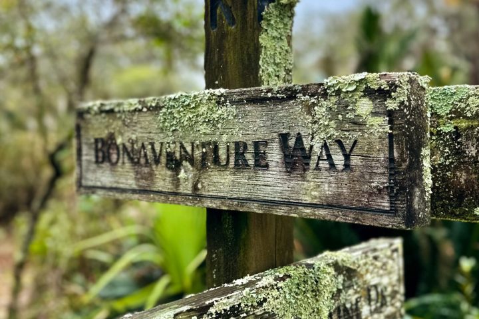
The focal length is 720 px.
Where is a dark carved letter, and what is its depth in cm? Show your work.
Position in the image: (295, 152)
Endpoints: (284, 133), (305, 170)
Size in the image = sqrt((305 - 284)^2 + (170 - 133)^2) = 43 px
Real size ≈ 4.7 cm
Distance from the camera = focal length * real size / size in the image = 720 * 4.7 / 43 = 78.7 cm
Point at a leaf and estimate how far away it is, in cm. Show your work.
Position in the image: (123, 264)
Endpoints: (84, 297), (155, 246)
Size in the image = sqrt((155 - 84)^2 + (297 - 246)^2) = 87 px
Real size ≈ 22.5 cm
Distance from the camera = focal length * real size / size in the image = 720 * 22.5 / 87 = 186.2 cm
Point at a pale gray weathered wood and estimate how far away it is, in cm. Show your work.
Position in the image: (274, 150)
Endpoints: (80, 147), (423, 150)
Size in the image = sqrt((423 - 80)^2 + (150 - 147)^2) = 343 px
Real size ≈ 38.8 cm
Distance from the camera = focal length * real size / size in the image = 720 * 38.8 / 343 = 81.4 cm
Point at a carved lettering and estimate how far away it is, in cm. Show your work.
Position in the image: (220, 153)
Endpoints: (94, 151), (350, 155)
Size in the image = sqrt((350 - 94)^2 + (155 - 151)^2) = 256 px
Real size ≈ 31.1 cm
Distance from the camera = focal length * real size / size in the image = 720 * 31.1 / 256 = 87.5 cm
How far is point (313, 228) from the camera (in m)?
1.904
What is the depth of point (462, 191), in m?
0.772
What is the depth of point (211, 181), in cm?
87.7
